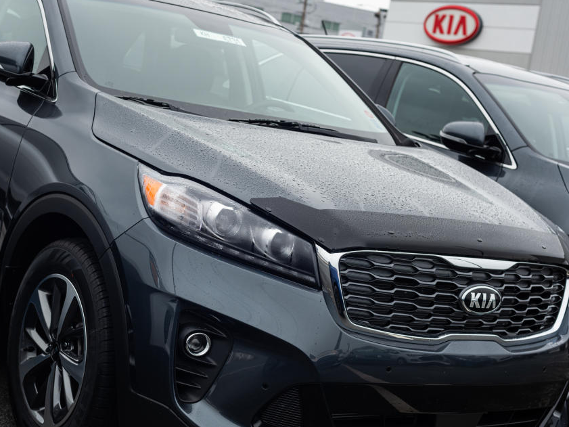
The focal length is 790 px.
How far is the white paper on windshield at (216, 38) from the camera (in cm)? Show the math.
Edge pixels: (193, 32), (245, 43)
Real size: about 26.0 cm
Size in pixels = sqrt((245 - 193)^2 + (43 - 32)^2) = 53 px
Depth = focal length * real size / size in pixels = 790 * 26.0 / 53 = 387.5 cm
